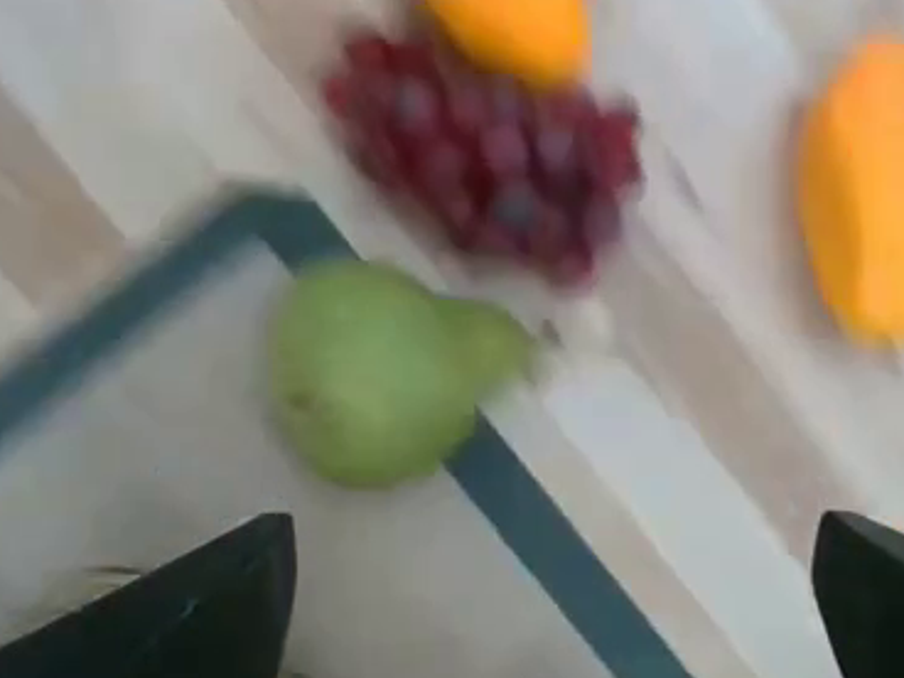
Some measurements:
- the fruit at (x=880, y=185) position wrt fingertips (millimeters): 138 to the right, then 31 up, then 205 forward
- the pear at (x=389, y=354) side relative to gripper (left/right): left
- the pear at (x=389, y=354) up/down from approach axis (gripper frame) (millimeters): 20 down
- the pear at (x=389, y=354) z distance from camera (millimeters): 267
